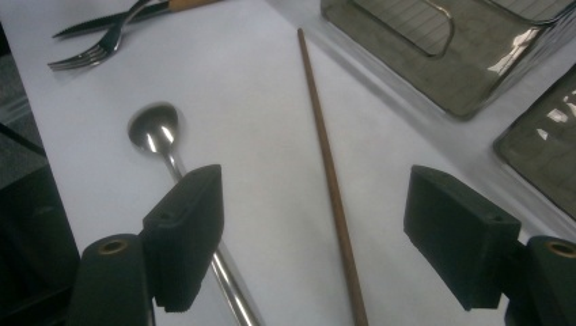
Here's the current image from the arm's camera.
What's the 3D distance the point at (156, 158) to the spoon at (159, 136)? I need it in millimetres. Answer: 16
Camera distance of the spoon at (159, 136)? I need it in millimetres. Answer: 208
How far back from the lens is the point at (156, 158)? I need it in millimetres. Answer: 203
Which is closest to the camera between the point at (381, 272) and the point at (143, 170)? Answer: point at (381, 272)
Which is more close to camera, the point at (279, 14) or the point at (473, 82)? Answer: point at (473, 82)
